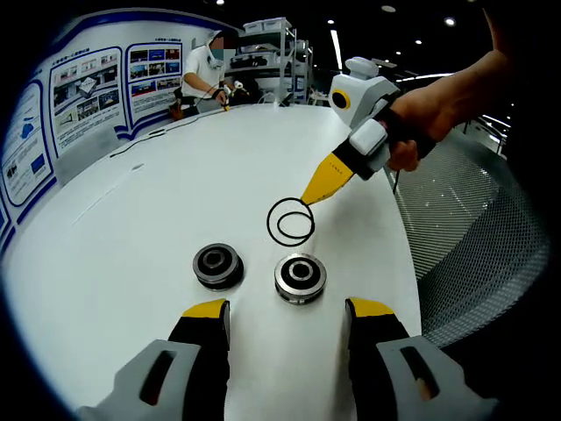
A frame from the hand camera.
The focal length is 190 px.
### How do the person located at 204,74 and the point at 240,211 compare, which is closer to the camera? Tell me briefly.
Going with the point at 240,211.

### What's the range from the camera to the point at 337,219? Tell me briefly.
Close to 0.224 m.

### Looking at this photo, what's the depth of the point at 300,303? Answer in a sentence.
It's 0.136 m away.

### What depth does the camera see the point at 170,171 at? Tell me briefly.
0.339 m.

